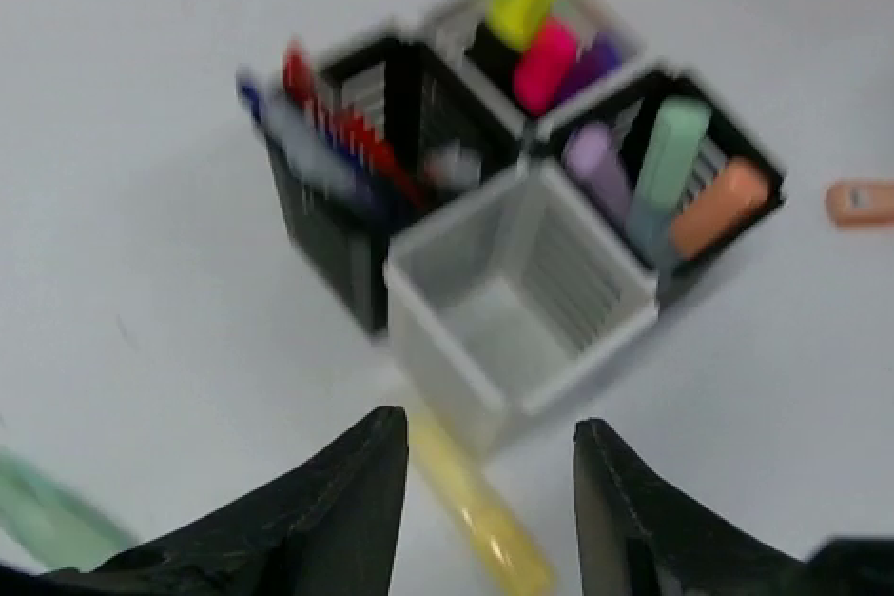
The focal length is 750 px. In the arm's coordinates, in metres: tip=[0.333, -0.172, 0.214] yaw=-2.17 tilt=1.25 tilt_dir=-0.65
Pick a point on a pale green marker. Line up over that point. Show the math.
Pale green marker: at (35, 509)
Going straight down, the gripper lands at: (422, 542)
Error right in the picture ≈ -0.167 m
Error up in the picture ≈ 0.007 m
Picture right, in the arm's axes = (cos(yaw), sin(yaw)) = (cos(-2.17), sin(-2.17)) = (-0.564, -0.826)
Picture up, in the arm's axes = (-sin(yaw), cos(yaw)) = (0.826, -0.564)
Move = error right × picture right + error up × picture up = -0.167 × (-0.564, -0.826) + 0.007 × (0.826, -0.564) = (0.100, 0.134) m
Target = tip + move = (0.333, -0.172) + (0.100, 0.134) = (0.433, -0.038) m
Distance to move = √(0.100² + 0.134²) = 0.167 m
Already lined up (within 0.02 m)? 0.167 ≥ 0.02, so no
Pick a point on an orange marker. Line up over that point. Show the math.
Orange marker: at (860, 202)
Going straight down, the gripper lands at: (422, 542)
Error right in the picture ≈ 0.247 m
Error up in the picture ≈ 0.202 m
Picture right, in the arm's axes = (cos(yaw), sin(yaw)) = (cos(-2.17), sin(-2.17)) = (-0.564, -0.826)
Picture up, in the arm's axes = (-sin(yaw), cos(yaw)) = (0.826, -0.564)
Move = error right × picture right + error up × picture up = 0.247 × (-0.564, -0.826) + 0.202 × (0.826, -0.564) = (0.028, -0.318) m
Target = tip + move = (0.333, -0.172) + (0.028, -0.318) = (0.361, -0.490) m
Distance to move = √(0.028² + (-0.318)²) = 0.319 m
Already lined up (within 0.02 m)? 0.319 ≥ 0.02, so no
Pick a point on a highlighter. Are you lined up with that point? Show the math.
Highlighter: at (546, 61)
Going straight down, the gripper lands at: (422, 542)
Error right in the picture ≈ 0.040 m
Error up in the picture ≈ 0.208 m
Picture right, in the arm's axes = (cos(yaw), sin(yaw)) = (cos(-2.17), sin(-2.17)) = (-0.564, -0.826)
Picture up, in the arm's axes = (-sin(yaw), cos(yaw)) = (0.826, -0.564)
Move = error right × picture right + error up × picture up = 0.040 × (-0.564, -0.826) + 0.208 × (0.826, -0.564) = (0.149, -0.150) m
Target = tip + move = (0.333, -0.172) + (0.149, -0.150) = (0.482, -0.322) m
Distance to move = √(0.149² + (-0.150)²) = 0.211 m
Lined up (within 0.02 m)? 0.211 ≥ 0.02, so no
